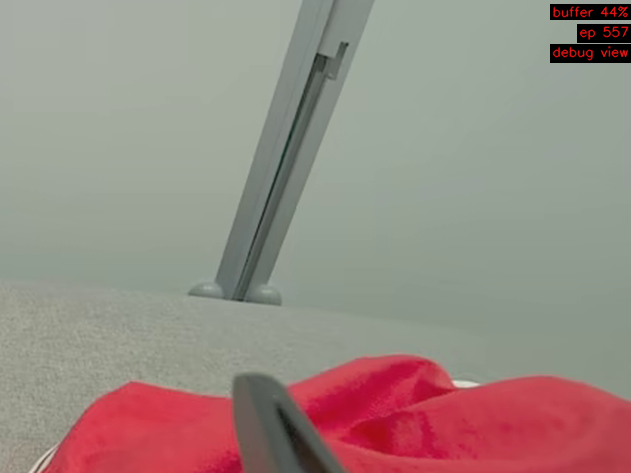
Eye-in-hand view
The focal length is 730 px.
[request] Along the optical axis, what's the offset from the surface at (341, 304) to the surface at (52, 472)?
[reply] -0.624 m
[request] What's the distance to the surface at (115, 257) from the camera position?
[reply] 0.701 m
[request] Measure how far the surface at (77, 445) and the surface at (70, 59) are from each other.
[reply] 0.446 m
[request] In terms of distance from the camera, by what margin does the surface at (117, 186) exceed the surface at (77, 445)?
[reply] 0.432 m
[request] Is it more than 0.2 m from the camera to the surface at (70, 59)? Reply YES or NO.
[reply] YES
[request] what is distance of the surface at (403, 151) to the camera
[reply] 0.785 m
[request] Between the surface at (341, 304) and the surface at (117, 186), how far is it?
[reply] 0.301 m
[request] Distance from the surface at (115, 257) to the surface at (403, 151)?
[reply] 0.306 m
